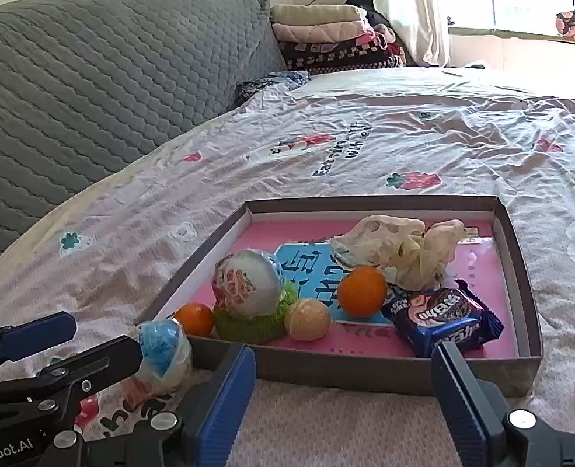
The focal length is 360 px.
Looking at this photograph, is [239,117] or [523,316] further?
[239,117]

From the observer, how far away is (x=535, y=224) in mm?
324

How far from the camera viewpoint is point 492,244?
0.31m

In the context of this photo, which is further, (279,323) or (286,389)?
(279,323)

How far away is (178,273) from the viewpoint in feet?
1.11

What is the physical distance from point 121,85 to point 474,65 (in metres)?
2.29

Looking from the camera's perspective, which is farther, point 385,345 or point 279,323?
point 279,323

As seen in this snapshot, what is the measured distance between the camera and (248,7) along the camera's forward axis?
1.54 m

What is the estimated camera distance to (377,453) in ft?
0.56

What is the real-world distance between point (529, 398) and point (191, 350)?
0.786ft

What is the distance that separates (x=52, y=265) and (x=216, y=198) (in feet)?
0.92

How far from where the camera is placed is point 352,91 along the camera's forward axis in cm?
108.5

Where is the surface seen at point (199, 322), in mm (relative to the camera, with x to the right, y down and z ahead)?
(-71, 68, 270)

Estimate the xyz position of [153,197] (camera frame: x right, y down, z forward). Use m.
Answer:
(-0.234, -0.064, 0.593)

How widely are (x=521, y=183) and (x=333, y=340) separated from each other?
35.7 centimetres

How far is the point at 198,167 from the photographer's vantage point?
0.66 meters

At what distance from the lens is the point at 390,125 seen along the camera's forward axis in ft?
2.26

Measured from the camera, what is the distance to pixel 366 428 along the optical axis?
0.19m

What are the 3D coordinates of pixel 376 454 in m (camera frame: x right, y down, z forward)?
(0.046, 0.124, 0.169)

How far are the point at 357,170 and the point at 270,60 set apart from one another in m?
1.41

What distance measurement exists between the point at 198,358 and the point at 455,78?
1374mm

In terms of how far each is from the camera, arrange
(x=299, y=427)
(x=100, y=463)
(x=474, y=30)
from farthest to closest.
(x=474, y=30), (x=299, y=427), (x=100, y=463)

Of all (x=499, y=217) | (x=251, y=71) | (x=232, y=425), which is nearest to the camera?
(x=232, y=425)
